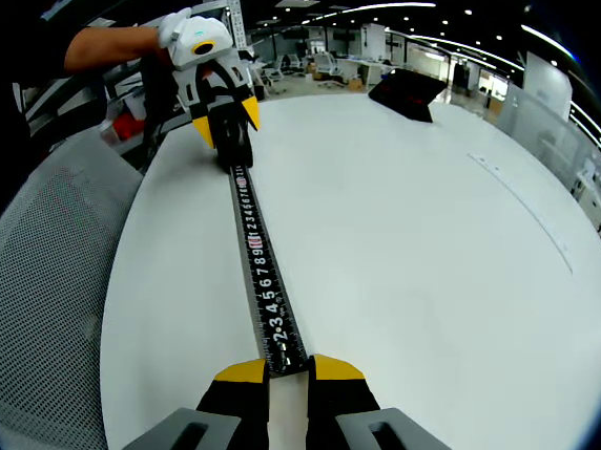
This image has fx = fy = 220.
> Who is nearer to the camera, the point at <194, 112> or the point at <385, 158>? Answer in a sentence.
The nearer one is the point at <194, 112>.
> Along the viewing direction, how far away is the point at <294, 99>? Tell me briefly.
Estimated at 564mm.
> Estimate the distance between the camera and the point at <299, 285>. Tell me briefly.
Somewhere near 156mm.
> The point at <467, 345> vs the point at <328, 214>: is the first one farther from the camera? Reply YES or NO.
NO
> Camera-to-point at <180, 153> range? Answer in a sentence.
It's about 356mm away.
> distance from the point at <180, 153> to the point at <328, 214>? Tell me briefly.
Estimated: 314mm.
